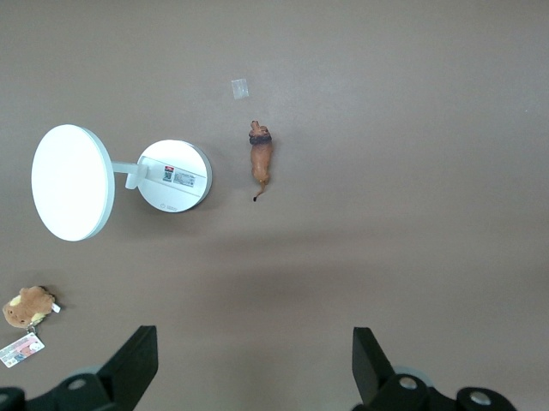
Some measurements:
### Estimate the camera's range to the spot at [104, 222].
32.5 cm

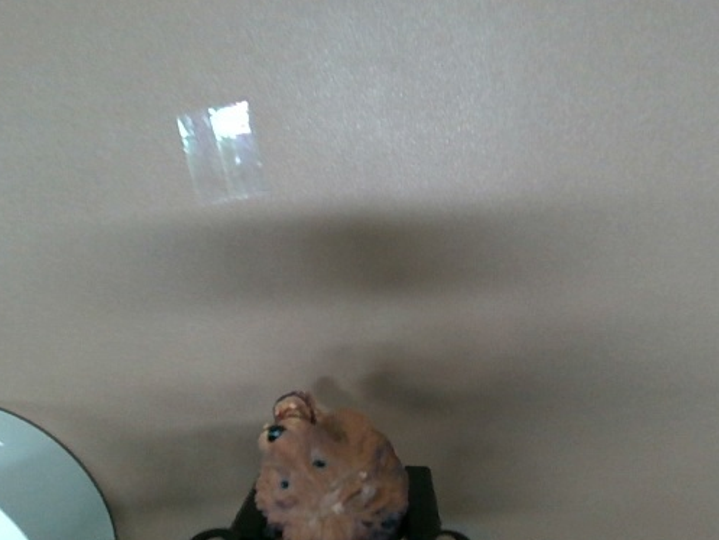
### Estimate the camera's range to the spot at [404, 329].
19.0 cm

